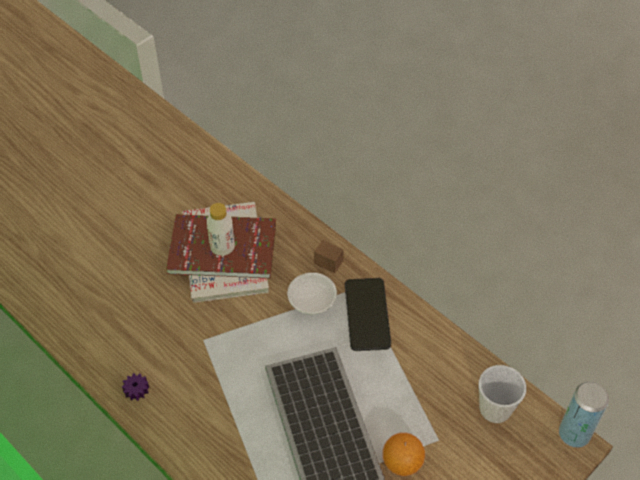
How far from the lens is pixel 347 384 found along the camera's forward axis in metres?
1.688

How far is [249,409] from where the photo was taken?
5.495ft

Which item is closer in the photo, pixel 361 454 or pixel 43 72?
pixel 361 454

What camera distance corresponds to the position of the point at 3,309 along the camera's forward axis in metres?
1.812

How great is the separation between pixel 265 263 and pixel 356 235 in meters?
1.286

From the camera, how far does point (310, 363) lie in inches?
67.30

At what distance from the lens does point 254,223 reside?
1879 millimetres

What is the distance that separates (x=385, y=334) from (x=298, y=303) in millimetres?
169

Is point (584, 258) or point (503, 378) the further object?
point (584, 258)

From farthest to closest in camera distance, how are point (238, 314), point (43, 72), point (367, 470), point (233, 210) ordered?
point (43, 72) > point (233, 210) > point (238, 314) > point (367, 470)

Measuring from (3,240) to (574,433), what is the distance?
1098 millimetres

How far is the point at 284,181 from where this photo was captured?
322.1 centimetres

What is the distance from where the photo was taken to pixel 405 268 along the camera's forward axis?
3.014 meters

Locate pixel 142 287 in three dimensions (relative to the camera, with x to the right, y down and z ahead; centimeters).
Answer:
(-32.6, 8.7, 182.5)

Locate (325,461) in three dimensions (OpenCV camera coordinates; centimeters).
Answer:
(0.9, 35.8, 160.2)

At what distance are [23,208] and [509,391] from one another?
988mm

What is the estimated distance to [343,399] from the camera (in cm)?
167.1

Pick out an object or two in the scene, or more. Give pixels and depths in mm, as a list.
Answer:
- gear (135, 387): 1679 mm
- keyboard (322, 418): 1650 mm
